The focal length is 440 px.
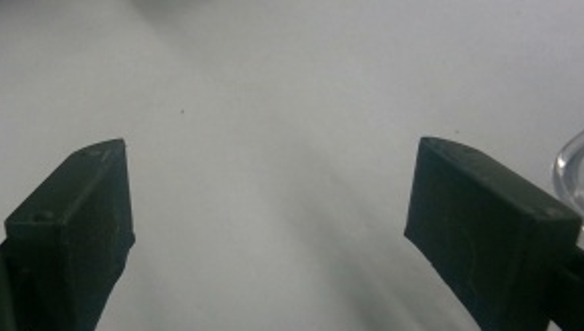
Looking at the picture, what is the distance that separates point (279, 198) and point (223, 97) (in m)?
0.06

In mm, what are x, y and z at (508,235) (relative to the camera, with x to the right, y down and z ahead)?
(36, 12, 78)

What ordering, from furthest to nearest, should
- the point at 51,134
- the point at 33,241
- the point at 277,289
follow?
1. the point at 51,134
2. the point at 277,289
3. the point at 33,241

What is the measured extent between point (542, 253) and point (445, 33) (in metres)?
0.14

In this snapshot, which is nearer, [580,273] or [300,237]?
[580,273]

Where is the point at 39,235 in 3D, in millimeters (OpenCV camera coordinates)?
(-40, 11, 64)

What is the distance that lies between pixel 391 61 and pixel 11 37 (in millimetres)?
209

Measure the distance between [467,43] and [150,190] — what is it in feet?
0.47

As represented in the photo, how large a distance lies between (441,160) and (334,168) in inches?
2.97

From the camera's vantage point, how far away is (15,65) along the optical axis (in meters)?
0.23

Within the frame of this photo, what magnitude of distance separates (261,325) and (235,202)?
47 millimetres

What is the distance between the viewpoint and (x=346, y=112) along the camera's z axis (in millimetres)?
181

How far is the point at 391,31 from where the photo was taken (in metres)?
0.20

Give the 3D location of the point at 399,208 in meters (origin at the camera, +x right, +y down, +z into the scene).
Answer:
(0.037, 0.015, 0.160)

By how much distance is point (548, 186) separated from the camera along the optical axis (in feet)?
0.51

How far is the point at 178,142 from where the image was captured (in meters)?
0.19

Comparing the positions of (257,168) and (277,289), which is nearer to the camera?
(277,289)

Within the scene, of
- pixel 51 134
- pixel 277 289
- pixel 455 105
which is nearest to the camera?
pixel 277 289

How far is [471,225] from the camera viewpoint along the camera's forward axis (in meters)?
0.09

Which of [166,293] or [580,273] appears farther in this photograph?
[166,293]

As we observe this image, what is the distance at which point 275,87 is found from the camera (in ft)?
0.63

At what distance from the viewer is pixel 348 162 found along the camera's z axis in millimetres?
171

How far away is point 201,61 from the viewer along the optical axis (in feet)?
0.67
